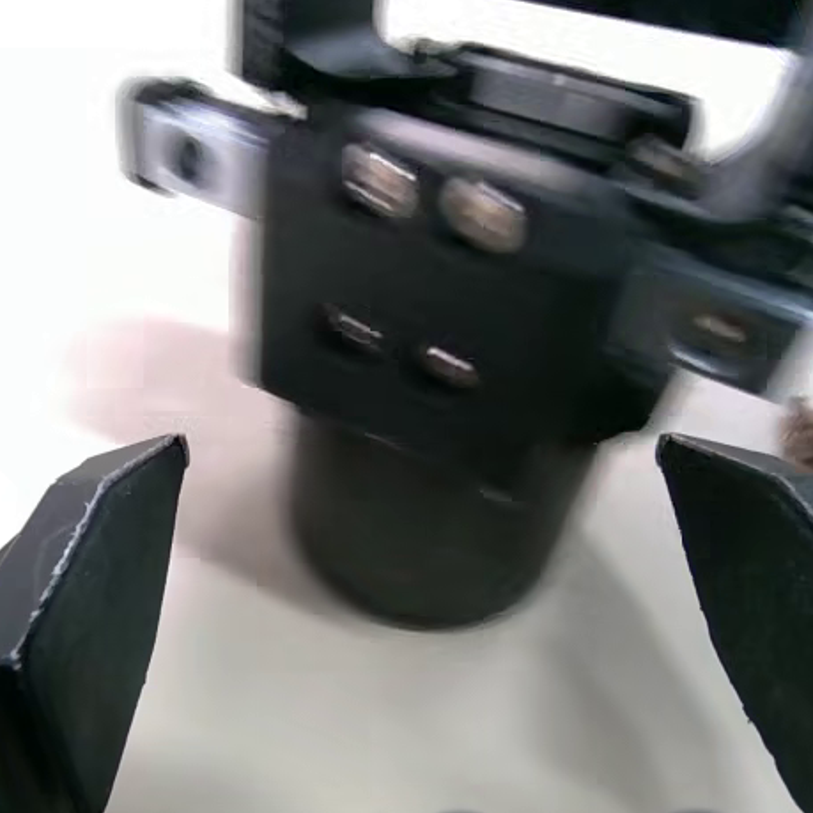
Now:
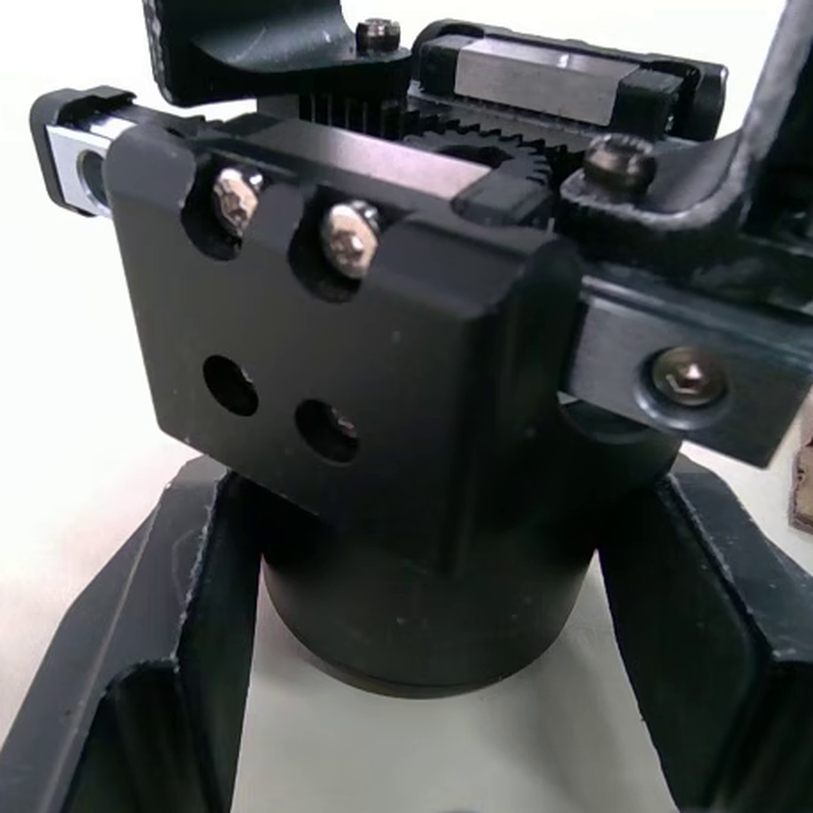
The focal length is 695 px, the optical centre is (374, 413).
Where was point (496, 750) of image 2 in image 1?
[504, 688]
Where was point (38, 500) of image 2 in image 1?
[78, 450]
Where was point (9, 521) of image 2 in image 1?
[52, 467]
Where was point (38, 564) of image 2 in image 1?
hidden
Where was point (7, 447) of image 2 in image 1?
[49, 402]
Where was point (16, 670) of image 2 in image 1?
hidden
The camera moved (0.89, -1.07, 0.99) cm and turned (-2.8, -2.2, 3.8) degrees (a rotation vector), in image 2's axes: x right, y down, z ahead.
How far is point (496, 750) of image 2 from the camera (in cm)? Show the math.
Same point in image 1: (504, 688)
Lens distortion: small
Without the rotation = (504, 688) rotated by (2.8, 2.2, -3.8) degrees = (546, 642)
Parallax in y = 642 - 750 = -108 px
Pixels from centre = 642 - 413 = 229 px
Depth = (focal length × move down - pixels from centre × move ahead) / parallax = (695 × (-1.07) - 229 × 0.99) / (-108) = (-743.65 - 226.71) / (-108) = -970.36 / (-108) = 9.0 cm
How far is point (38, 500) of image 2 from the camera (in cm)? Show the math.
Same point in image 1: (78, 450)
Lens distortion: small
Without the rotation = (78, 450) rotated by (2.8, 2.2, -3.8) degrees = (112, 434)
Parallax in x = 112 - 38 = 74 px
Pixels from centre = 112 - 374 = -262 px
Depth = (focal length × move right - pixels from centre × move ahead) / parallax = (695 × 0.89 - (-262) × 0.99) / 74 = (618.55 - (-259.38)) / 74 = 877.93 / 74 = 11.9 cm
